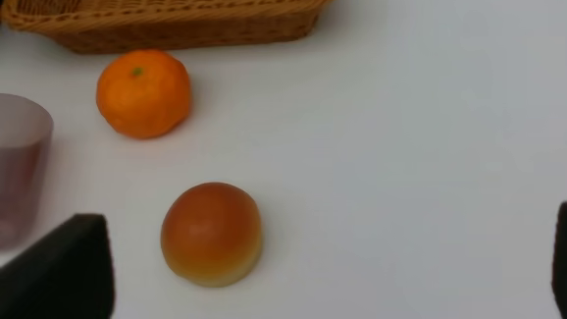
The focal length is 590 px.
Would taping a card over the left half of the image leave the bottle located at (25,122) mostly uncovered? no
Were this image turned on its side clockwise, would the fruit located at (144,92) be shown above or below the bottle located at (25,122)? below
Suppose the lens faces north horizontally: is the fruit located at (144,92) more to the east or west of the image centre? west
